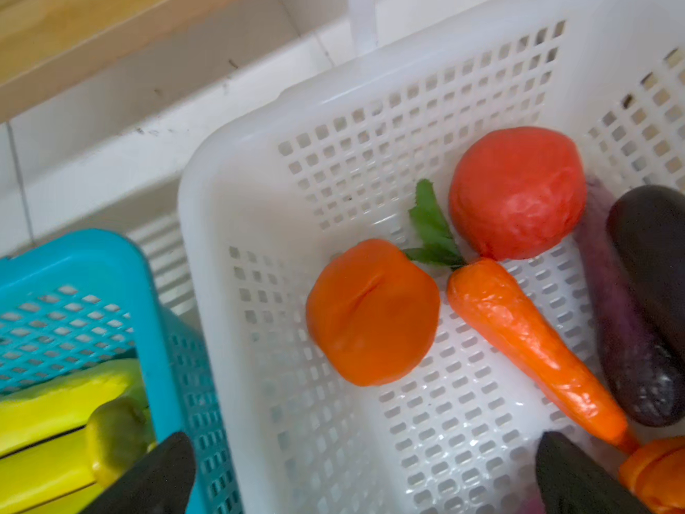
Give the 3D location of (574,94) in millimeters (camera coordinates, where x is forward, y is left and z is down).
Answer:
(205, -144, -94)

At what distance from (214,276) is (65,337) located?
0.13 metres

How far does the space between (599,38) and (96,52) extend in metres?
0.23

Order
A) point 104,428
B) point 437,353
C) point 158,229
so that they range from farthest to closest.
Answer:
point 158,229 → point 437,353 → point 104,428

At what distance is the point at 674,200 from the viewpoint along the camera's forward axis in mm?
148

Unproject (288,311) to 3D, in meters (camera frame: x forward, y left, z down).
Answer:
(0.197, 0.029, 0.028)

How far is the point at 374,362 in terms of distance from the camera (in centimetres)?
17.1

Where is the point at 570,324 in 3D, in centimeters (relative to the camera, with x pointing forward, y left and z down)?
(21.8, -14.9, 4.1)

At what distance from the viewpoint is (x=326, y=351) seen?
0.17m

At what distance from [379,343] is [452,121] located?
12.9 centimetres

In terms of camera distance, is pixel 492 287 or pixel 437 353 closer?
pixel 492 287

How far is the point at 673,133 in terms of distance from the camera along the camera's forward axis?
170mm

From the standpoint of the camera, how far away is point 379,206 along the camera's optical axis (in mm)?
244

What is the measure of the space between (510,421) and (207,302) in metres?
0.19

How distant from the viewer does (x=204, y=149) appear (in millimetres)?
171

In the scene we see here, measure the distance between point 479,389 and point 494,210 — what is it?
0.11 m

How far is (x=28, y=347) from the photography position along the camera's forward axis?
214 mm

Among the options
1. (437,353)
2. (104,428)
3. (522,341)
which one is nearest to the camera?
(104,428)

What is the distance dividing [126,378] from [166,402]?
94mm

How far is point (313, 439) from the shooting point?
167mm

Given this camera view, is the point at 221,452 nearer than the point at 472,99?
Yes

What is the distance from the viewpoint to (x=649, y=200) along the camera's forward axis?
153 mm

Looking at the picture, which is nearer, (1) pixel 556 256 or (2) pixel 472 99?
(2) pixel 472 99
